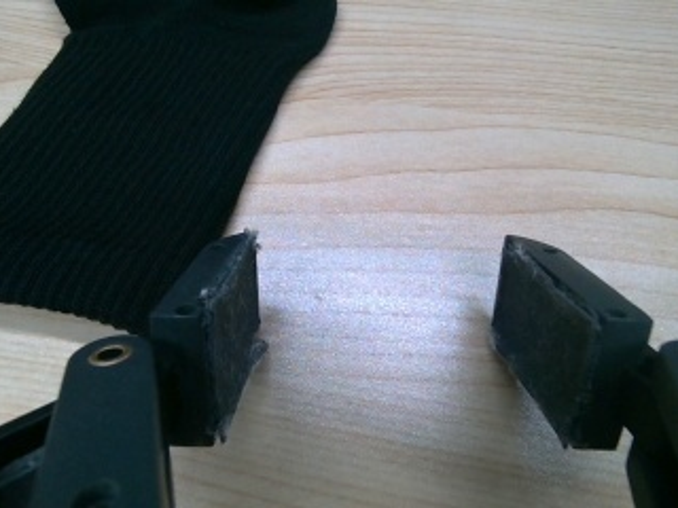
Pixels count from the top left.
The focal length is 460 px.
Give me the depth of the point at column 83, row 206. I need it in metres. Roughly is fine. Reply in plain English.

Maybe 0.12 m.

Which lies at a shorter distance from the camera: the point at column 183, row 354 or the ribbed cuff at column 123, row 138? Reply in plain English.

It looks like the point at column 183, row 354 is nearer.

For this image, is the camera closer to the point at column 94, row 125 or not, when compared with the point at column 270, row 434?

Nope.

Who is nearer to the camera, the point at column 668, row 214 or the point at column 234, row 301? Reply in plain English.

It looks like the point at column 234, row 301 is nearer.

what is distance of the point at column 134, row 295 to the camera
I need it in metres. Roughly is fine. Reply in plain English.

I'd estimate 0.10 m.

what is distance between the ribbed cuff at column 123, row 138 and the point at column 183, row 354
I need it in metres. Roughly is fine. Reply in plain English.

Straight line: 0.09 m.

